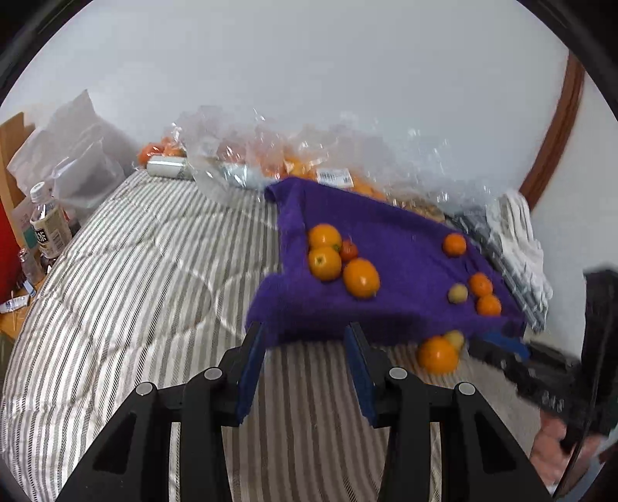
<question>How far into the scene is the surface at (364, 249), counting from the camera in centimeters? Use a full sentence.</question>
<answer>The surface at (364, 249) has a depth from the camera of 27.4 cm.</answer>
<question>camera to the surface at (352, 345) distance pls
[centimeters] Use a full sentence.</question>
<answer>The z-distance from the camera to the surface at (352, 345) is 9.8 cm.</answer>
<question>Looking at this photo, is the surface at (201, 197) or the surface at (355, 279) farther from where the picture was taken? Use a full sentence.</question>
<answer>Of the surface at (201, 197) and the surface at (355, 279), the more remote from the camera is the surface at (201, 197).</answer>
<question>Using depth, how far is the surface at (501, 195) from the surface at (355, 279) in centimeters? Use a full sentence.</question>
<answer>The surface at (355, 279) lies at a distance from the surface at (501, 195) of about 51.3 cm.</answer>
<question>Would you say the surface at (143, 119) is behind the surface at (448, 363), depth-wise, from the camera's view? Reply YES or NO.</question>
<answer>YES</answer>
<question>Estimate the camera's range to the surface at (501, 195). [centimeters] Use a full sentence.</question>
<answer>The picture puts the surface at (501, 195) at a depth of 41.0 cm.</answer>
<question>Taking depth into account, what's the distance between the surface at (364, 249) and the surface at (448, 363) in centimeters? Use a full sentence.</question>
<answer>As the crow flies, the surface at (364, 249) to the surface at (448, 363) is 16.2 cm.</answer>
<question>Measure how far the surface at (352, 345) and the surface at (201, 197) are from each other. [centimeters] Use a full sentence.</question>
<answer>The Euclidean distance from the surface at (352, 345) to the surface at (201, 197) measures 25.8 cm.</answer>
